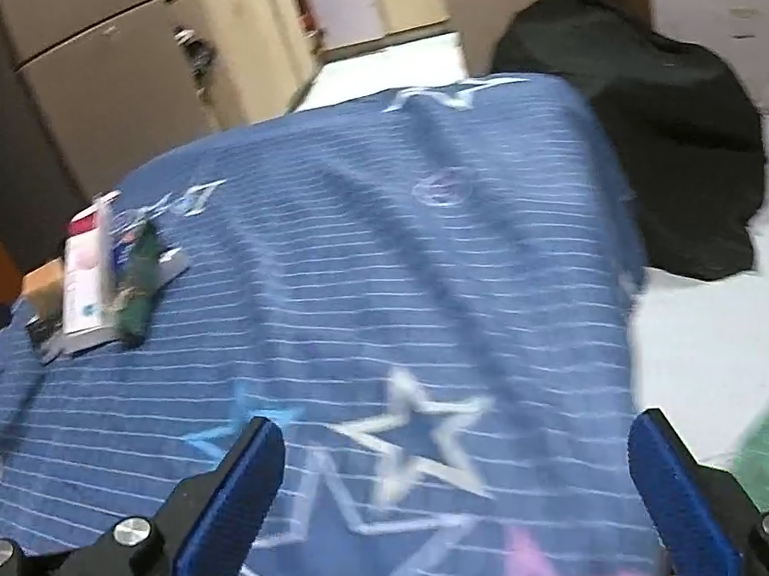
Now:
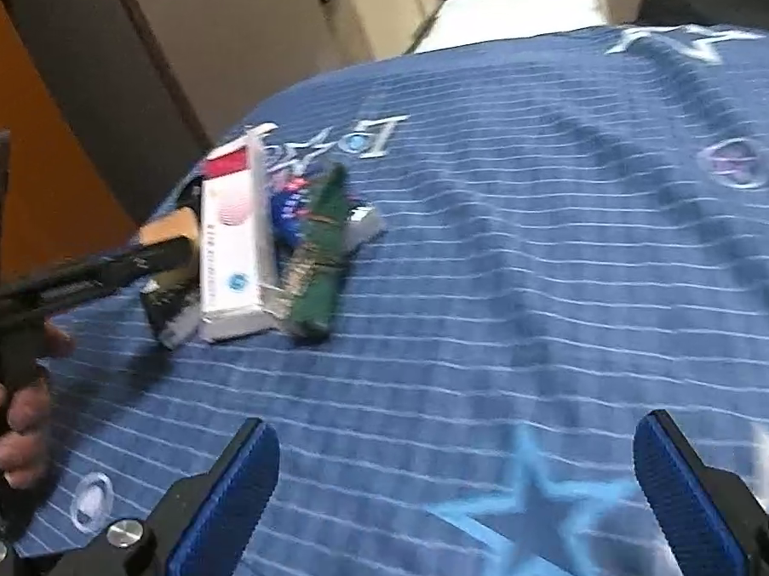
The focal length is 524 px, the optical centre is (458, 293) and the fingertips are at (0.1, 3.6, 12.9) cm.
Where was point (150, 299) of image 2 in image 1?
[33, 327]
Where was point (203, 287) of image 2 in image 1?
[66, 315]
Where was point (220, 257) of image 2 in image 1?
[78, 292]
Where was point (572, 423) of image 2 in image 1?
[271, 375]
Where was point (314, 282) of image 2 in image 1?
[131, 303]
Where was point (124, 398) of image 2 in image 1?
[12, 403]
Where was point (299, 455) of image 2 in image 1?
[117, 417]
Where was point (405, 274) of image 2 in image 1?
[195, 295]
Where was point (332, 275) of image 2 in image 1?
[146, 298]
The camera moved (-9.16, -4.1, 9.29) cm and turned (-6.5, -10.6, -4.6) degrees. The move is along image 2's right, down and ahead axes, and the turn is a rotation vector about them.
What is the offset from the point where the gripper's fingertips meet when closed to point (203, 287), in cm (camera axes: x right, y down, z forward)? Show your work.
Same point in image 1: (66, 315)
Lens distortion: significant, but it mostly cancels in the depth
Corrected for the turn = (66, 315) rotated by (6.5, 10.6, 4.6) degrees = (201, 232)
Shift in y = 232 - 287 = -55 px
Pixels from centre = 232 - 293 = -61 px
Depth = (focal length * move down - pixels from centre * move ahead) / shift = (524 * (-4.1) - (-61) * 9.29) / (-55) = (-2148.4 - (-566.69)) / (-55) = -1581.71 / (-55) = 28.8 cm
Right of the camera ≈ -15.3 cm
Down from the camera ≈ -0.4 cm
From the fingertips = (right, down, depth) - fingertips = (-15.3, -0.4, 28.8) - (0.1, 3.6, 12.9) = (-15.4, -4.0, 15.9) cm
Between the fingers? no
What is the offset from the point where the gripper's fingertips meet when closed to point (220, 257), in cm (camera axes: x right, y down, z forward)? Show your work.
Same point in image 1: (78, 292)
Lens distortion: too large to triangulate
Depth by eye ≈ 28.5 cm
Right of the camera ≈ -14.0 cm
Down from the camera ≈ -2.1 cm
From the fingertips = (right, down, depth) - fingertips = (-14.0, -2.1, 28.5) - (0.1, 3.6, 12.9) = (-14.1, -5.7, 15.6) cm
Between the fingers? no
